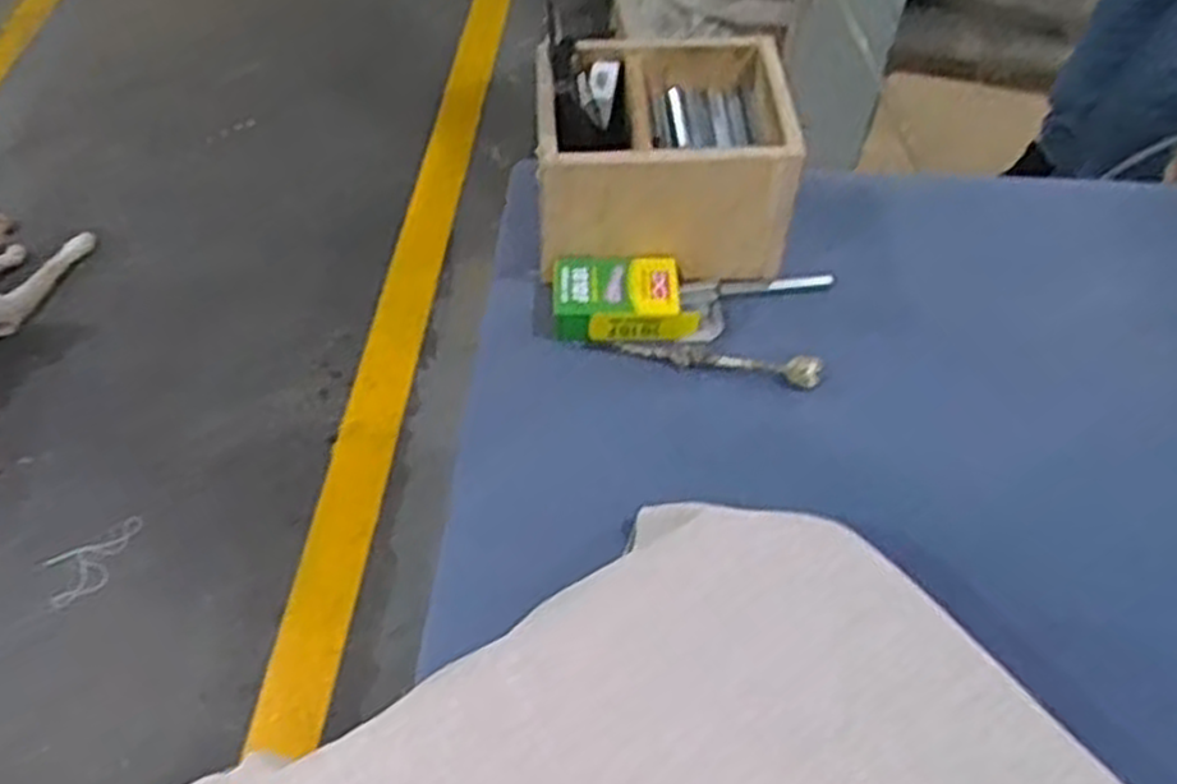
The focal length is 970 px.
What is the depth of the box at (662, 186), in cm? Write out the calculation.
Edge pixels: (534, 153), (806, 153)
Physical span ≈ 25.3 cm
Apparent span = 806 - 534 = 272 px
Depth = focal length · physical span / apparent span = 970 · 25.3 / 272 = 90.2 cm
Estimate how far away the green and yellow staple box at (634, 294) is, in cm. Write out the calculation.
Edge pixels: (551, 315), (699, 313)
Physical span ≈ 13.3 cm
Apparent span = √((699 - 551)² + (315 - 313)²) = 148 px
Depth = focal length · physical span / apparent span = 970 · 13.3 / 148 = 87.2 cm
